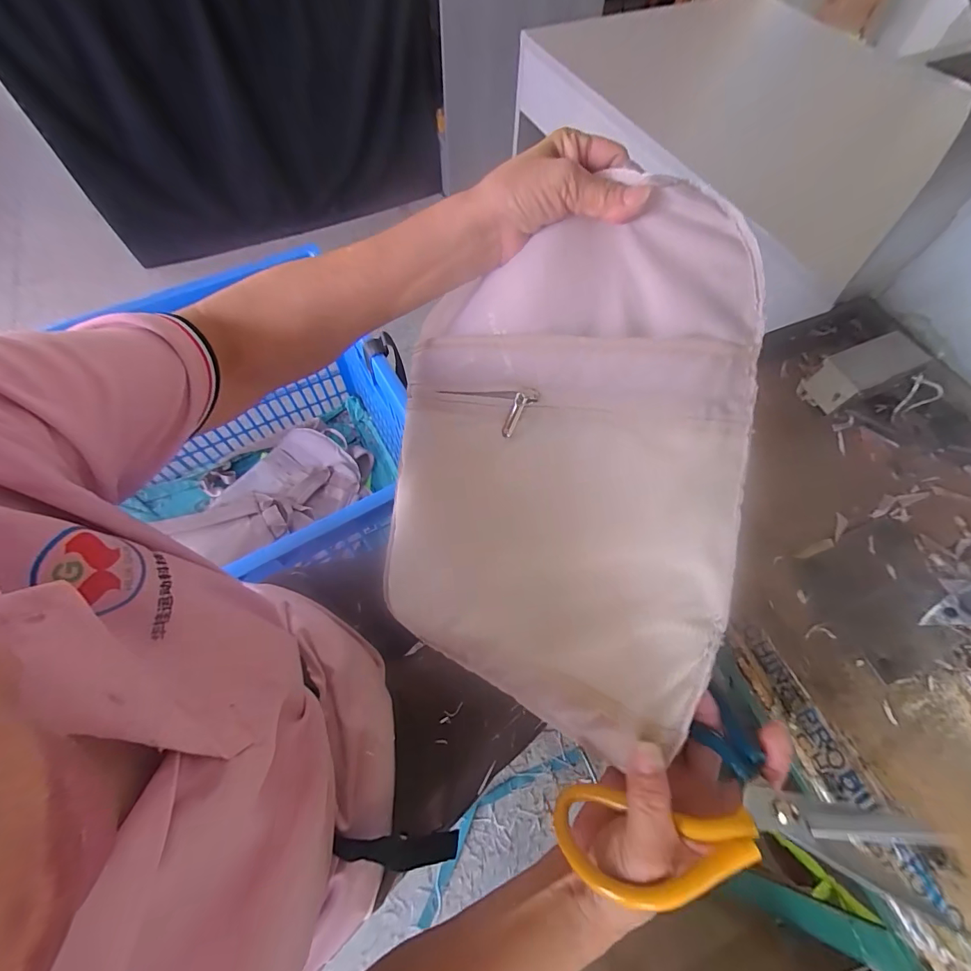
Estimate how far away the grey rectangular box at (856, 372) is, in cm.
40.2
